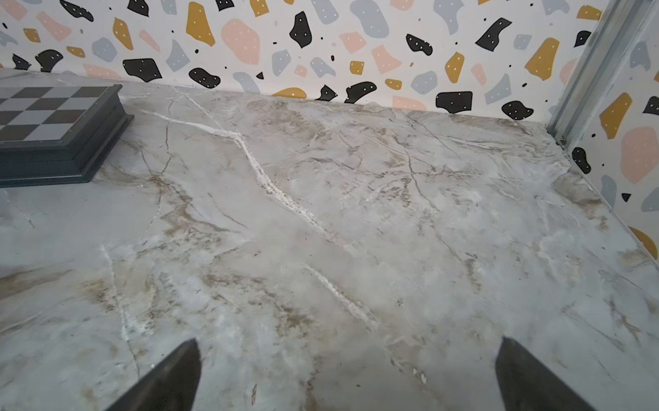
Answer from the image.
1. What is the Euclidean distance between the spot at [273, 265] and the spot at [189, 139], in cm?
20.3
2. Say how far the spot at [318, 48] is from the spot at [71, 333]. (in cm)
39.5
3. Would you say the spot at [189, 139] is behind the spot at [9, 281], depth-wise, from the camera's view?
Yes
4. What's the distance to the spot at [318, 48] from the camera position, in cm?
43.0
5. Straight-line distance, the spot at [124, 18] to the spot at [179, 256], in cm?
39.9
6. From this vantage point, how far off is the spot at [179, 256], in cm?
24.2
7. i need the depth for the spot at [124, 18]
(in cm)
44.3
